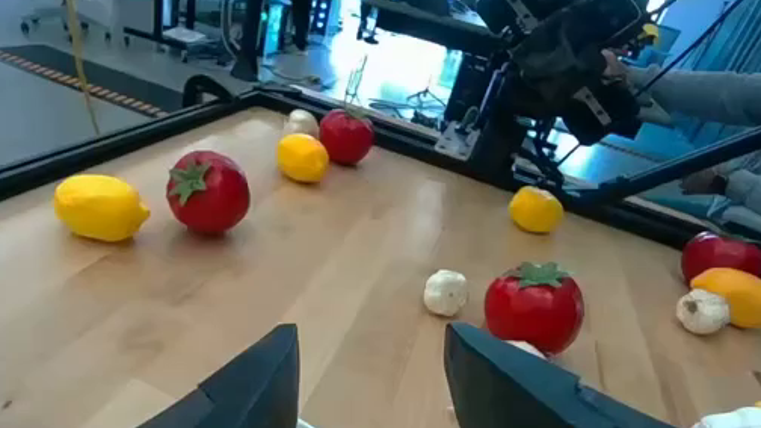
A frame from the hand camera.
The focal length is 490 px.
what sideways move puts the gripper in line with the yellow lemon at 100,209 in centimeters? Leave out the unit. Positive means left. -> 17.5
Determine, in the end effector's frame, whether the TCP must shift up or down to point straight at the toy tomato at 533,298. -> down
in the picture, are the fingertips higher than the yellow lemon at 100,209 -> no
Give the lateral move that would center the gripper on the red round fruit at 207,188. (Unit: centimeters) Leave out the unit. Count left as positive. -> 10.2
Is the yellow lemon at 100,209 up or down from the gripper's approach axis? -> down
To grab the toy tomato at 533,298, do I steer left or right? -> right
